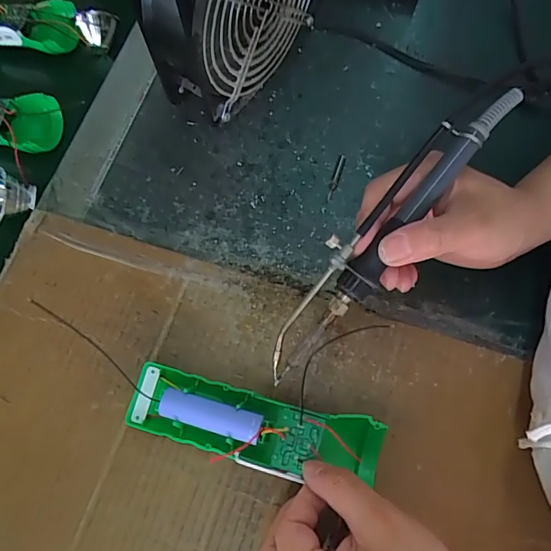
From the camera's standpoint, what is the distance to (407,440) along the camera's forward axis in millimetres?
300

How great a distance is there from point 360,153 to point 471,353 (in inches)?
6.93

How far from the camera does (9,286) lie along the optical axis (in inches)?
13.06

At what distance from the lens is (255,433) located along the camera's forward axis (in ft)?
0.913

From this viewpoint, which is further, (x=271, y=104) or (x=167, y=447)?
(x=271, y=104)

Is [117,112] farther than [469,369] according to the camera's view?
Yes

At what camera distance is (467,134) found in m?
0.251

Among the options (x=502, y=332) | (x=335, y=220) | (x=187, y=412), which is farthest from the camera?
(x=335, y=220)

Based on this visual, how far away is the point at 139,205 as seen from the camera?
0.360 m

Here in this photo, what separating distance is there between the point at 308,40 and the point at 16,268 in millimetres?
299

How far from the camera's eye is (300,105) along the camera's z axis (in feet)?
1.259

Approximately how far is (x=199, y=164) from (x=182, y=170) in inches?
0.59

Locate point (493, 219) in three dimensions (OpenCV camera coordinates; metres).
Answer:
(0.119, -0.031, 0.251)

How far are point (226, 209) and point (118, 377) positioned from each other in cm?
14.8

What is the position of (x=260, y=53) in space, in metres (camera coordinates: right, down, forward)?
(-0.011, -0.169, 0.350)

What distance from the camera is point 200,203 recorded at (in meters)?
0.363

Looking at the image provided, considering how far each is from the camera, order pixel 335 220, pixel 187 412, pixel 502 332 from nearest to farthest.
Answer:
pixel 187 412
pixel 502 332
pixel 335 220

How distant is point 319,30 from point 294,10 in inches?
2.16

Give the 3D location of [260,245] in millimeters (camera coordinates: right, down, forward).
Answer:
(-12, -23, 353)

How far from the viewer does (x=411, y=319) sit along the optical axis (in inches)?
13.00

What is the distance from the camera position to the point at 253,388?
313 mm

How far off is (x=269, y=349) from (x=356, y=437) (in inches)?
3.23
